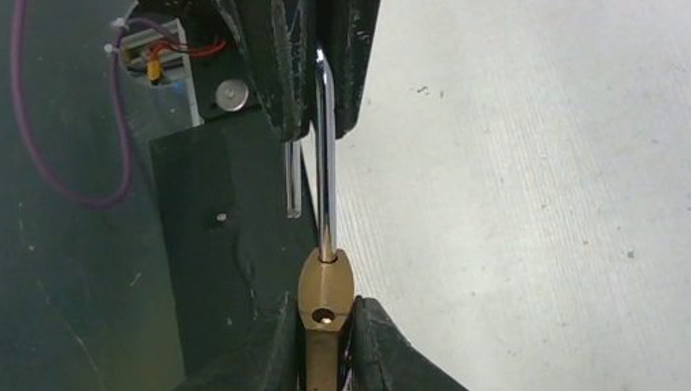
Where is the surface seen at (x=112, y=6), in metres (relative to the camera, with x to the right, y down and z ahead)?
(-0.224, -0.181, 0.574)

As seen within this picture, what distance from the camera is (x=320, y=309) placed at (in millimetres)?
128

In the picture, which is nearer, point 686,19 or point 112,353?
point 686,19

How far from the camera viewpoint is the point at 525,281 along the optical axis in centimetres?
43.8

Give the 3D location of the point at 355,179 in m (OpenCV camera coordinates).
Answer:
(0.008, -0.013, 0.484)

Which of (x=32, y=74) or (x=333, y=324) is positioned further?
(x=32, y=74)

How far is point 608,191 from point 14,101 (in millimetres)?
546

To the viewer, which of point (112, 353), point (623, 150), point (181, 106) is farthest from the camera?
point (181, 106)

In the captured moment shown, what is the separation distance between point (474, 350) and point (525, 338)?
38 millimetres

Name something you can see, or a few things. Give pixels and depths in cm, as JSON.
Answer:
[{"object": "small brass padlock", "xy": [323, 305], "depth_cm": 12.7}]

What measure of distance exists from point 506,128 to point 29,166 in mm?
437

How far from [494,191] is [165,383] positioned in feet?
1.015

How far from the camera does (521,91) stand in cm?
46.8

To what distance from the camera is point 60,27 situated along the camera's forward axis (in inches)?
23.00

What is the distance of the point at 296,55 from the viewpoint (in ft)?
0.382

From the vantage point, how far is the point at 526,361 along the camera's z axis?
16.74 inches

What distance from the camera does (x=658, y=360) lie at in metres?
0.406

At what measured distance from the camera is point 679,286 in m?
0.413
